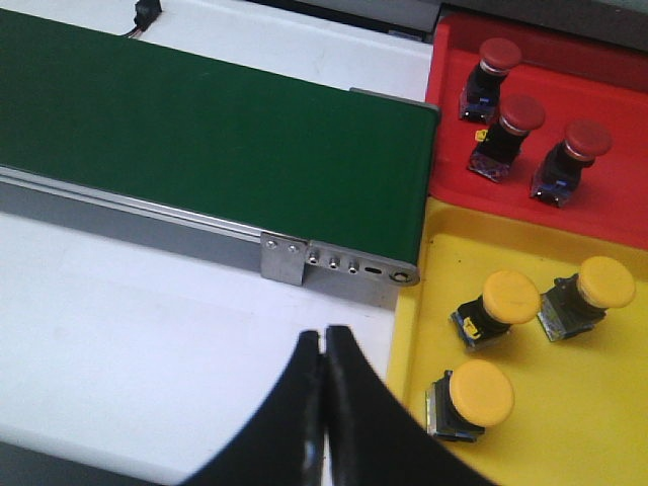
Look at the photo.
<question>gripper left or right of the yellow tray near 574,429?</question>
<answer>left</answer>
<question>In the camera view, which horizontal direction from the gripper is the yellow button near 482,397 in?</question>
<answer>right</answer>
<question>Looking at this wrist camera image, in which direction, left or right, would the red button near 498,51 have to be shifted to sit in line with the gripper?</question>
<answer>left</answer>
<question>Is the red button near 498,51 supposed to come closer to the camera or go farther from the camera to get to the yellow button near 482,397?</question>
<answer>closer</answer>
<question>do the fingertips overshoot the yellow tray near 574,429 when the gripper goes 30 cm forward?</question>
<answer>yep</answer>
